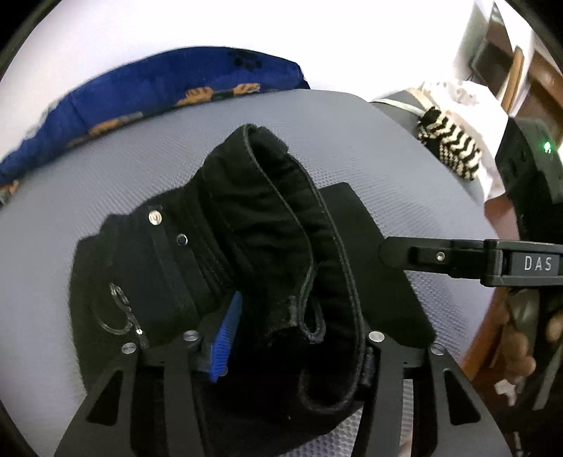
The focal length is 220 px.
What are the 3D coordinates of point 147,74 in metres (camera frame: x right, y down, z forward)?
(-0.235, -0.285, 0.245)

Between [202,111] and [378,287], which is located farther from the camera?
[202,111]

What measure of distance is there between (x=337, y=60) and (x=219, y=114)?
43.5 centimetres

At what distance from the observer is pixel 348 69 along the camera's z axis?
0.506 meters

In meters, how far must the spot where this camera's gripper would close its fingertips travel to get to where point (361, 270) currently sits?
0.100

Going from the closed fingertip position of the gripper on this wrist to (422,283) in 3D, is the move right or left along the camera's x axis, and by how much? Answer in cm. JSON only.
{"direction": "right", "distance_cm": 16.2}

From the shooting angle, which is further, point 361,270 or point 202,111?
point 202,111

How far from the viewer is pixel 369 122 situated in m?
0.419

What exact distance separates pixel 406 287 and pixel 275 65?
1.582ft

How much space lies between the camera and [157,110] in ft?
0.997

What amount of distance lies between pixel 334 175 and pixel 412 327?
21.3cm

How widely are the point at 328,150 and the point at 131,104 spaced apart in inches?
13.97

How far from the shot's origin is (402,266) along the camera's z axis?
4.60 inches

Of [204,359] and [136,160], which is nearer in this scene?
[204,359]

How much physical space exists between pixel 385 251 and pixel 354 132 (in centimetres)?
33.4

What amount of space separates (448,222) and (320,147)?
249 millimetres

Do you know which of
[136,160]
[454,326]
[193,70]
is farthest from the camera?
[193,70]

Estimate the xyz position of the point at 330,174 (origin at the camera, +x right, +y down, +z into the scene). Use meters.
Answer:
(0.067, -0.085, 0.284)

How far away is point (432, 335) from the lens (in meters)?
0.158

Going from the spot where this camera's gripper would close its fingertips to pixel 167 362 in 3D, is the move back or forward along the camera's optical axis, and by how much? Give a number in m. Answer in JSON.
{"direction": "back", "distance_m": 0.071}

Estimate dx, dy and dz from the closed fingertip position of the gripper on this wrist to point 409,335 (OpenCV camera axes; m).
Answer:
(0.117, 0.055, 0.029)

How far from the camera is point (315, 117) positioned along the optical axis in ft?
1.229

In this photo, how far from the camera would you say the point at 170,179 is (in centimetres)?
23.4

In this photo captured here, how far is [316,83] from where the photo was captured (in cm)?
51.6

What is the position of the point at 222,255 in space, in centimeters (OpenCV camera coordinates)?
(-3.6, 1.2, 13.2)

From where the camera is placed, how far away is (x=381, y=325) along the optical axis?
0.542 ft

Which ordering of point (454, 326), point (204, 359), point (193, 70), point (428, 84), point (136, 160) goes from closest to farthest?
point (204, 359)
point (454, 326)
point (136, 160)
point (193, 70)
point (428, 84)
